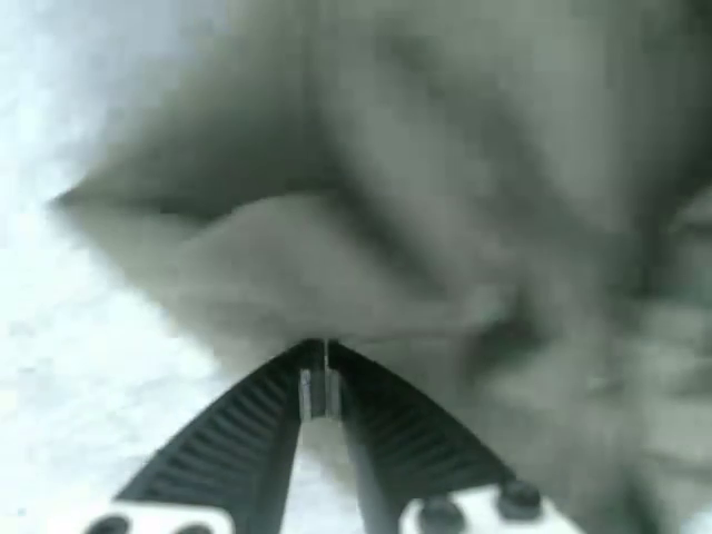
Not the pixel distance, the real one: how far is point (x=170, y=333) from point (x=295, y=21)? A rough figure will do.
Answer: 3 inches
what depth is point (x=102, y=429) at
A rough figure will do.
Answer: 6 inches
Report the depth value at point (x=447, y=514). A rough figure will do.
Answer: 3 inches
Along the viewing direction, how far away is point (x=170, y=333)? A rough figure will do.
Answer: 5 inches
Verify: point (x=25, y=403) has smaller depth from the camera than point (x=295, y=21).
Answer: no
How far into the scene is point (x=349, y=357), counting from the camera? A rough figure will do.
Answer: 5 inches
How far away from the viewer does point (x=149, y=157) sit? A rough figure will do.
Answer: 5 inches
